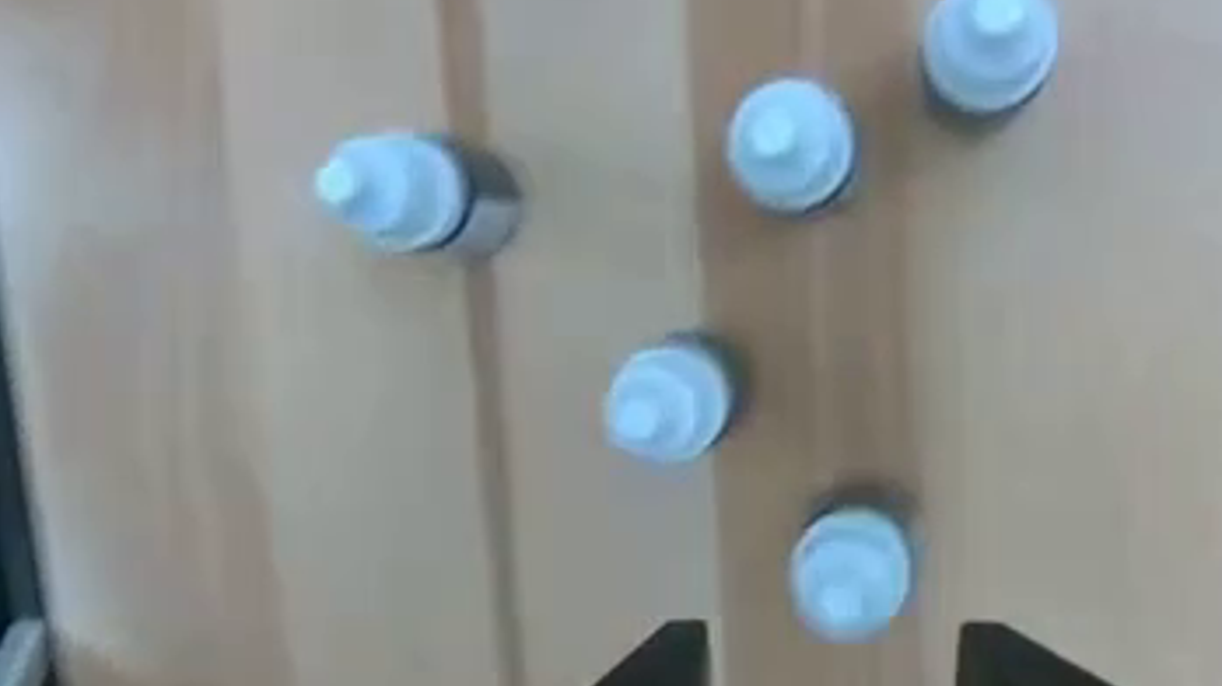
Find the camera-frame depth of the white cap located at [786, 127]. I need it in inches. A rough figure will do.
6in

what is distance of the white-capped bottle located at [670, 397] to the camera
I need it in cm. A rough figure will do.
16cm

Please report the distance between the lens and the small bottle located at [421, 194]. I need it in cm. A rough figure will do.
17cm

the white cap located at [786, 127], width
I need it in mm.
17mm

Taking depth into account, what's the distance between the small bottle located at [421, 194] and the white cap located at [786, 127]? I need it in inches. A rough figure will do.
2in

